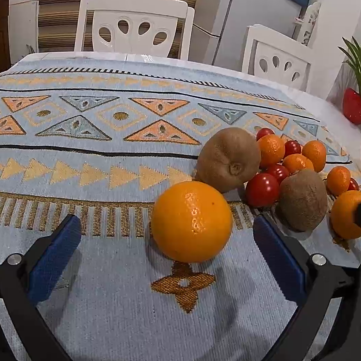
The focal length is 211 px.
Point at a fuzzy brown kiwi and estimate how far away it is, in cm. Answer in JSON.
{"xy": [229, 160], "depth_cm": 16.8}
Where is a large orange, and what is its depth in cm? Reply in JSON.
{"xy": [191, 220], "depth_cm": 11.5}
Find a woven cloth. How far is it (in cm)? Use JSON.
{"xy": [29, 143], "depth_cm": 18.7}
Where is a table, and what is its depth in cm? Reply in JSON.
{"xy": [104, 320], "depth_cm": 9.6}
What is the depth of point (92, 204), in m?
0.156
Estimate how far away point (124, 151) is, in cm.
20.8
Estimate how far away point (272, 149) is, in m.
0.214
